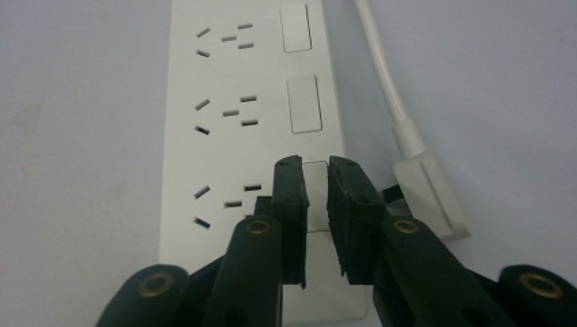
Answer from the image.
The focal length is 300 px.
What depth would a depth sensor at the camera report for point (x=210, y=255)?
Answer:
12.5 cm
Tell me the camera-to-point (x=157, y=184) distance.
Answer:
16.4 cm
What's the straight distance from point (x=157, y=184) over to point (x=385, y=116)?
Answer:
13.0 cm
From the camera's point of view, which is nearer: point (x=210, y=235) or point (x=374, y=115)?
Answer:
point (x=210, y=235)
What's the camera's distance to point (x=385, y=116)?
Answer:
15.8 cm
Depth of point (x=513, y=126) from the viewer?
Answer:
14.8 cm
